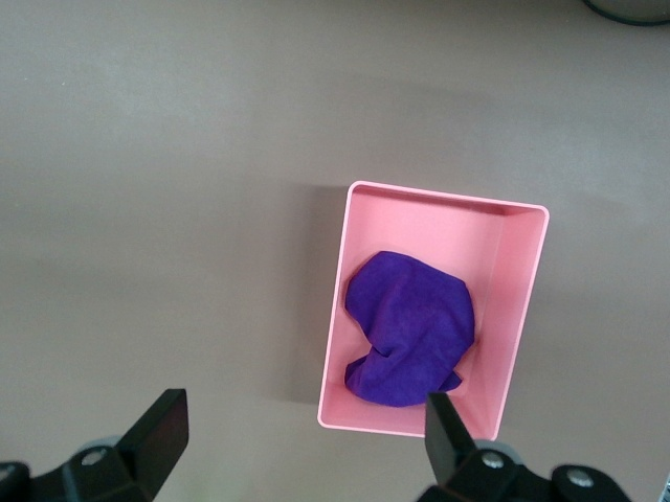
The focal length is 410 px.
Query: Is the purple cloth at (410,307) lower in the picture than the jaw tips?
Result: no
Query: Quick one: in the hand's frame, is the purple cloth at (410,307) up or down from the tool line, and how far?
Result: 6.6 cm down
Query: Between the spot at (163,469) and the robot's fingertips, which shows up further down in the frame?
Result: the spot at (163,469)
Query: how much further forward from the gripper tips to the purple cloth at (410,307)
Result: 40.3 cm
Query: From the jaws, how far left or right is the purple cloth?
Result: 11.8 cm to the right
